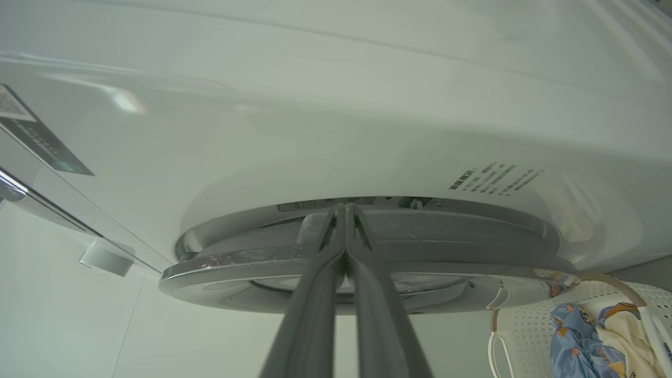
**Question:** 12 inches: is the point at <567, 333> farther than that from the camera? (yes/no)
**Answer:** Yes.

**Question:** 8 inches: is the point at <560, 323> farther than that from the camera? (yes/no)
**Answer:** Yes.

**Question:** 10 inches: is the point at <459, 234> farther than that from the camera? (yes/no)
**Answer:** No.

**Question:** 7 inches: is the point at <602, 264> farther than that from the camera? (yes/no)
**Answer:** Yes.

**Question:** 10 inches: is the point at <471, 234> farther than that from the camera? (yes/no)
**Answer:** No.

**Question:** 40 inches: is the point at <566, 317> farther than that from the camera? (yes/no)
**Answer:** No.

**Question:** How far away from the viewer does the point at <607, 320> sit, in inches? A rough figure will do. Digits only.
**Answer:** 14

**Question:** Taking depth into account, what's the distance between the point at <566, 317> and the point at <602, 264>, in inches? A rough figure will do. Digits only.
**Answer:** 7

